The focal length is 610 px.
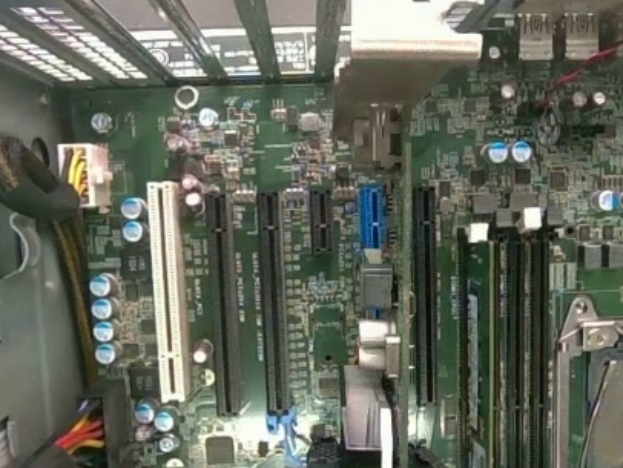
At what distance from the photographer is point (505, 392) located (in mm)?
248

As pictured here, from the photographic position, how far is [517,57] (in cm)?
23.1

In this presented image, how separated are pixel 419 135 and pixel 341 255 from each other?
0.190 ft

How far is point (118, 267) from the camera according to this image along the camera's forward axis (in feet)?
0.806

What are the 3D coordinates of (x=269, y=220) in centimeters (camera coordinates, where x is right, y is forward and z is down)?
(-1.7, 24.4, -0.5)

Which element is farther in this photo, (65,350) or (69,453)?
(65,350)

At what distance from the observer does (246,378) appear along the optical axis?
0.816ft

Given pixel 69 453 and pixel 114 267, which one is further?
pixel 114 267

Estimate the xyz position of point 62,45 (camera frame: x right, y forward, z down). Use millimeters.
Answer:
(-74, 186, -56)

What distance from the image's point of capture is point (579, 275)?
247 mm

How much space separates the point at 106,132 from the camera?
0.245m

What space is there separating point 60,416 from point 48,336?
3.2 cm

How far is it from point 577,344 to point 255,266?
13.9 cm

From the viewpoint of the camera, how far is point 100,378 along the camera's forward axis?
9.61 inches

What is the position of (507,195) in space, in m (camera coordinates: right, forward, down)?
(0.080, 0.245, -0.016)

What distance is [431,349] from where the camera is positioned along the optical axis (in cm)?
24.6

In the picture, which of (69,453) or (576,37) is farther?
(576,37)

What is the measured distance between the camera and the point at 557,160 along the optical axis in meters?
0.246

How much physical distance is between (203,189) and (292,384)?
8.7cm

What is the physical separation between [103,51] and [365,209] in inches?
4.27
